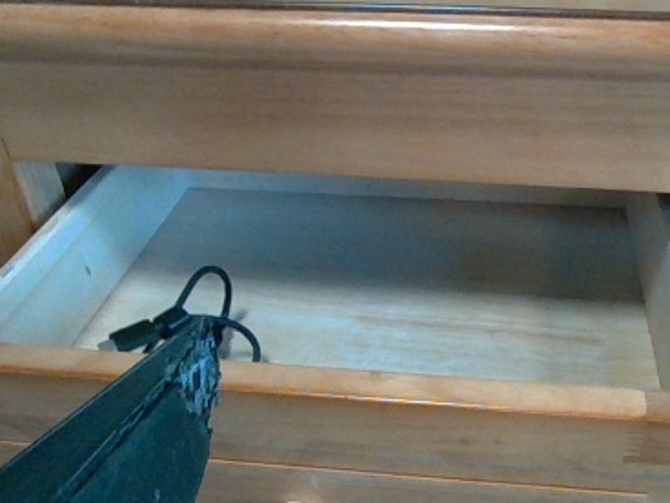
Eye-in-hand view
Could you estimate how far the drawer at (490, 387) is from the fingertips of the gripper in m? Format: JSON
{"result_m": 0.162}
